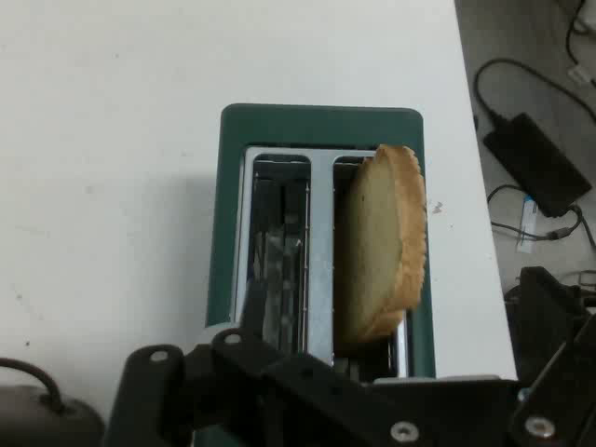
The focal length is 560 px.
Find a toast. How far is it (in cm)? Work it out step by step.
Position in the image: (386, 242)
Edge pixels: (379, 145), (379, 338)
Span in the image = 338 - 145 = 193 px
True span: about 10.6 cm
Distance from the camera = focal length * true span / span in the image = 560 * 10.6 / 193 = 30.8 cm
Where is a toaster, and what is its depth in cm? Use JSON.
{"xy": [317, 122], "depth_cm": 34.9}
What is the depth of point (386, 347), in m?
0.32
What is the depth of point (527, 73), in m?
1.27
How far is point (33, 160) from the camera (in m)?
0.51
